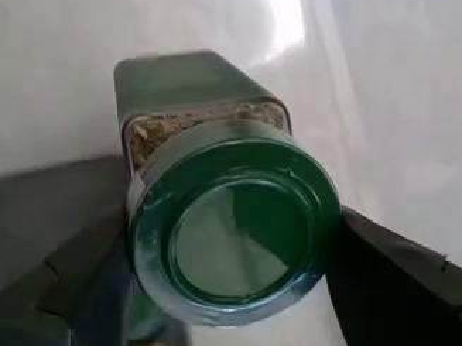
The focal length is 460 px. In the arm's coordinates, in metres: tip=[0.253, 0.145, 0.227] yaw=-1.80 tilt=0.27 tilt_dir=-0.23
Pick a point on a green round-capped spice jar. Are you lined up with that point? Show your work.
Green round-capped spice jar: pixel (209, 157)
Going straight down, the gripper lands at: (230, 223)
Error right in the picture ≈ -0.005 m
Error up in the picture ≈ 0.017 m
Picture right, in the arm's axes = (cos(yaw), sin(yaw)) = (cos(-1.80), sin(-1.80)) = (-0.227, -0.974)
Picture up, in the arm's axes = (-sin(yaw), cos(yaw)) = (0.974, -0.227)
Move = error right × picture right + error up × picture up = -0.005 × (-0.227, -0.974) + 0.017 × (0.974, -0.227) = (0.018, 0.001) m
Target = tip + move = (0.253, 0.145) + (0.018, 0.001) = (0.271, 0.146) m
Length of the move = √(0.018² + 0.001²) = 0.018 m
Lined up (within 0.02 m)? 0.018 < 0.02, so yes
